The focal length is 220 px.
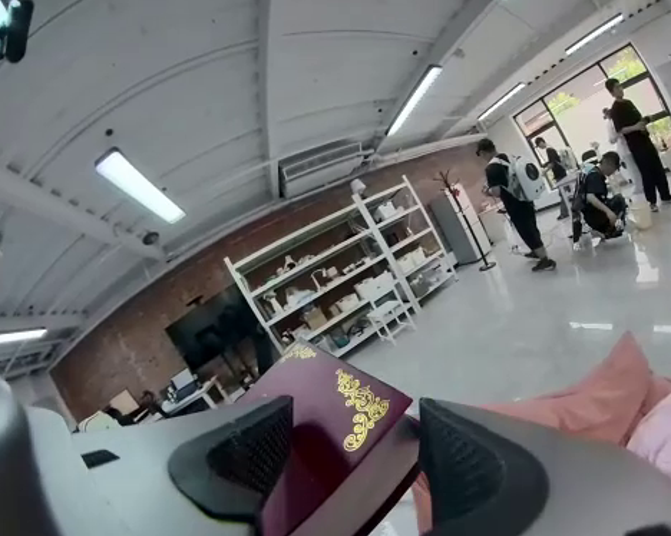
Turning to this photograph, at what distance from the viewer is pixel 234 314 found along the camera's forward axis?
9.906 ft

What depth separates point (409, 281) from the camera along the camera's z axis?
3.438 metres

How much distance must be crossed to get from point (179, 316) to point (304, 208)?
9.195 feet

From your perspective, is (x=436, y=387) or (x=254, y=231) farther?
(x=254, y=231)

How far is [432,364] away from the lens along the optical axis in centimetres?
183.3

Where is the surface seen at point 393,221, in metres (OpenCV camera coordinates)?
(1.016, -0.839, 3.732)

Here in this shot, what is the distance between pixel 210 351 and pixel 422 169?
5.443m

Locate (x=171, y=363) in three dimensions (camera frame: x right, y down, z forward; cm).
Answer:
(-271.5, 146.5, 289.3)

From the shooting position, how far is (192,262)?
332.9 cm

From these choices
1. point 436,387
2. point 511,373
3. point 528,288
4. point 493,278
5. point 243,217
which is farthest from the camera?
point 243,217

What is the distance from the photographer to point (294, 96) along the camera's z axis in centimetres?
225.7

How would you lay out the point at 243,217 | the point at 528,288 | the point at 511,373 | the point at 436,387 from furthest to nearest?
the point at 243,217, the point at 528,288, the point at 436,387, the point at 511,373

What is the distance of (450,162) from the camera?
4.753 m

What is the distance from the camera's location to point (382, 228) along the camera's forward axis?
12.138 feet

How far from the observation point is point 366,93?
262.3cm

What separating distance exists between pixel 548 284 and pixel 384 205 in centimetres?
268.4

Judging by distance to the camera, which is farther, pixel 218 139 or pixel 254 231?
pixel 254 231

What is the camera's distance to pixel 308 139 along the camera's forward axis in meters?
3.120

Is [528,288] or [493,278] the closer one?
[528,288]

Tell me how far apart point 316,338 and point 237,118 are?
2.950 meters

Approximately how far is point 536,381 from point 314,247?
11.177ft

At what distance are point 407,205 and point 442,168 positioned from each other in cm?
187.4

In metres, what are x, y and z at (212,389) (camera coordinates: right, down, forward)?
(-1.943, 1.815, 2.828)
